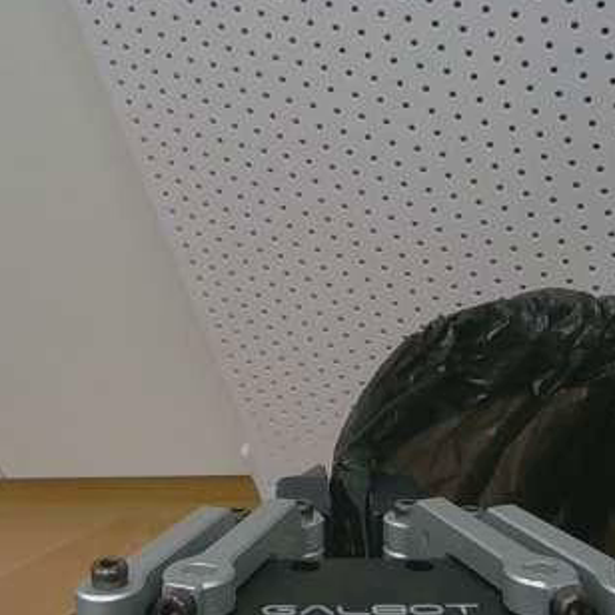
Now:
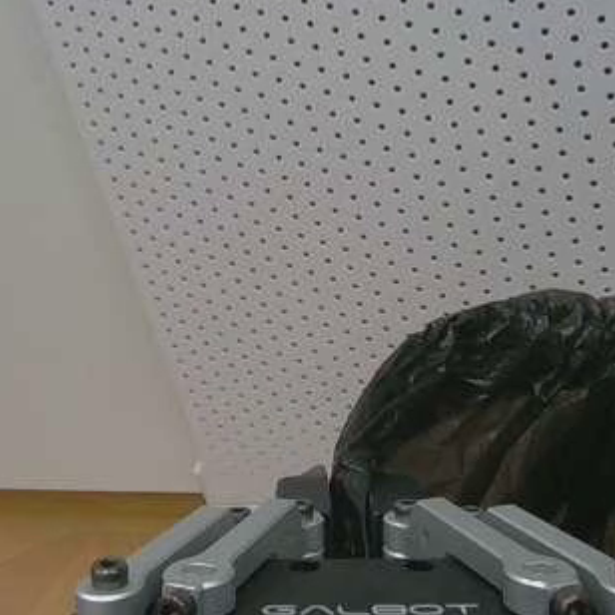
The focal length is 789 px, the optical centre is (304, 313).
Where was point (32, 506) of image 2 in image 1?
[74, 499]
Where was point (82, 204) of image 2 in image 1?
[120, 201]
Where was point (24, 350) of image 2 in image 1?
[65, 346]
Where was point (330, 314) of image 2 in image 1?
[368, 306]
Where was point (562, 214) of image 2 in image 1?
[601, 202]
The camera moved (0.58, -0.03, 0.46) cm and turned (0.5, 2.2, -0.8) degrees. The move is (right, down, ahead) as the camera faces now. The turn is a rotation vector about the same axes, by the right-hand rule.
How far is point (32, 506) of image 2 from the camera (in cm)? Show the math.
Same point in image 1: (74, 499)
Lens distortion: small
Corrected for the turn = (74, 499) rotated by (-0.5, -2.2, 0.8) degrees = (38, 505)
Disparity in x = 38 − 32 = 6 px, too small to triangulate
Estimated depth ≈ 106.1 cm
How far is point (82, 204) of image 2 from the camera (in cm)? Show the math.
Same point in image 1: (120, 201)
Lens distortion: small
Corrected for the turn = (120, 201) rotated by (-0.5, -2.2, 0.8) degrees = (90, 204)
Disparity in x = 90 − 82 = 8 px, too small to triangulate
Estimated depth ≈ 72.6 cm
